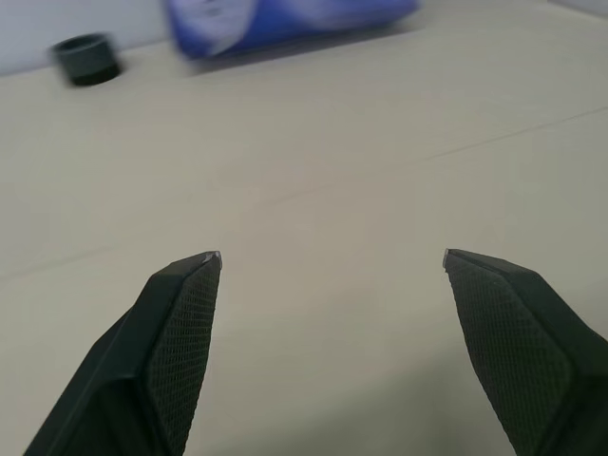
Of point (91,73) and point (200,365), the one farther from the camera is point (91,73).
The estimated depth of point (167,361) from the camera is 6.5 cm.
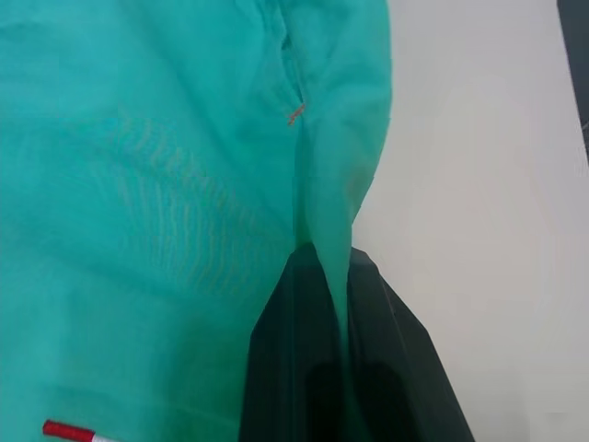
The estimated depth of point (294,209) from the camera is 9.8 cm.
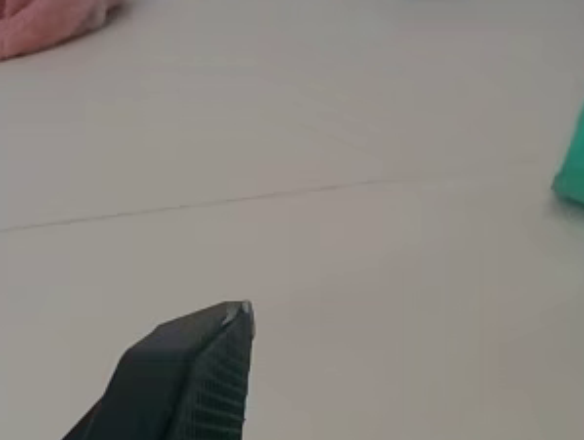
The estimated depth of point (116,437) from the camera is 6.9 cm.
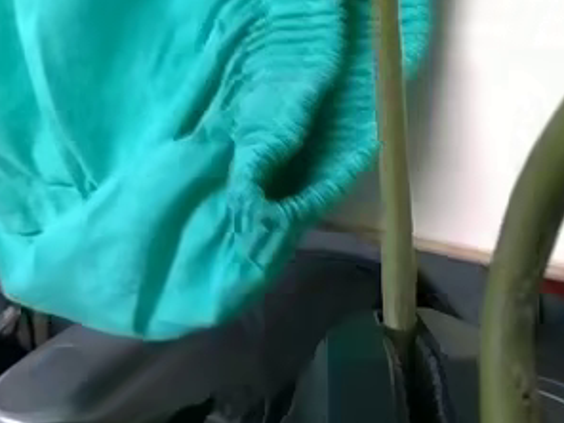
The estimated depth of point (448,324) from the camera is 8.2 cm.
